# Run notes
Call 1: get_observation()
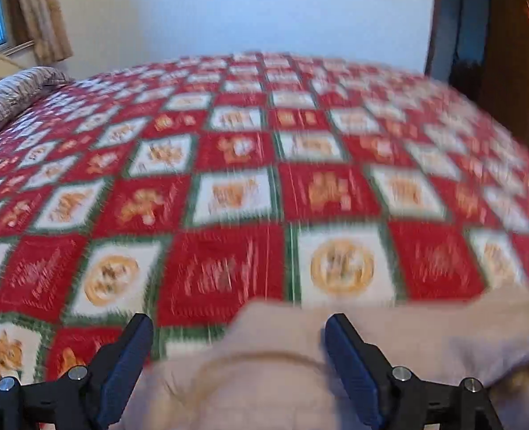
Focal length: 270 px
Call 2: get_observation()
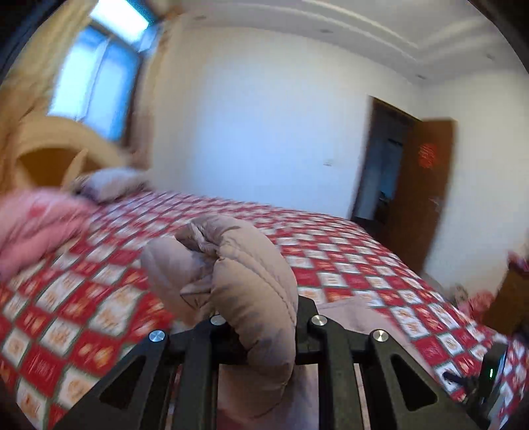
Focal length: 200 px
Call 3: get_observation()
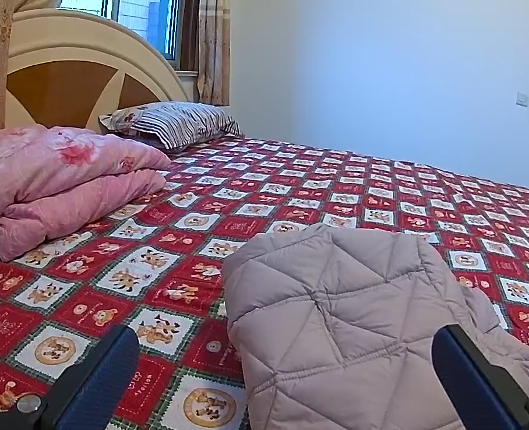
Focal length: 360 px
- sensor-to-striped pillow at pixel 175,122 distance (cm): 128.5
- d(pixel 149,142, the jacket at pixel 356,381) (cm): 121.0
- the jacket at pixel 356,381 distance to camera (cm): 24.0
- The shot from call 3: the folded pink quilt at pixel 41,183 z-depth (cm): 59.4
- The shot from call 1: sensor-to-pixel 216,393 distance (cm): 11.2
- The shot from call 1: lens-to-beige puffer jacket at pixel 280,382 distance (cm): 11.0
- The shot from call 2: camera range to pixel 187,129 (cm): 193.5
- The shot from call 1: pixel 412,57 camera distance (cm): 156.6
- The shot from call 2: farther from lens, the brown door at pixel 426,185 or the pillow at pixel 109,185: brown door
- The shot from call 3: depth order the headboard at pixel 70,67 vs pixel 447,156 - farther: pixel 447,156
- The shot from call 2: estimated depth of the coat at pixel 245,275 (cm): 7.6
